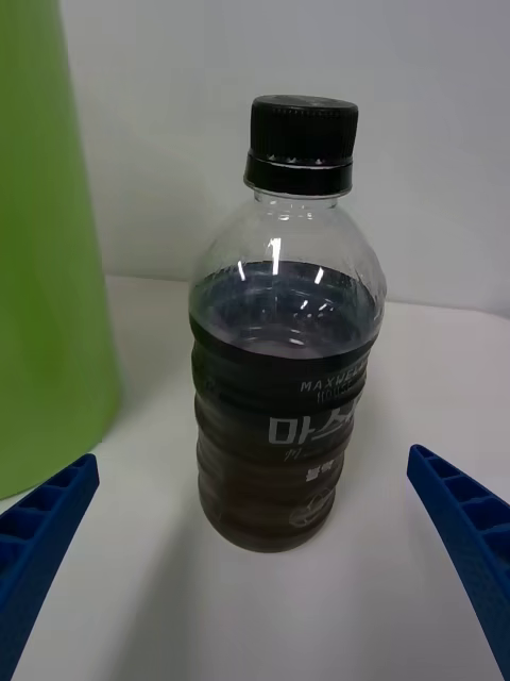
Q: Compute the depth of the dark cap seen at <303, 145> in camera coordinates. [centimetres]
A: Approx. 11.1 cm
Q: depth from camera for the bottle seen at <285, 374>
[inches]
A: Approx. 5.2 in
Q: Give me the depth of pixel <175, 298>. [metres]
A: Approx. 0.396 m
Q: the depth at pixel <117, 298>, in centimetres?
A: Approx. 39.3 cm
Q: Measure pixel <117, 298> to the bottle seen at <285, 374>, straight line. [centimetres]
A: Approx. 29.9 cm
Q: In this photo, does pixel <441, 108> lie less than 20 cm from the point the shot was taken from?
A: No
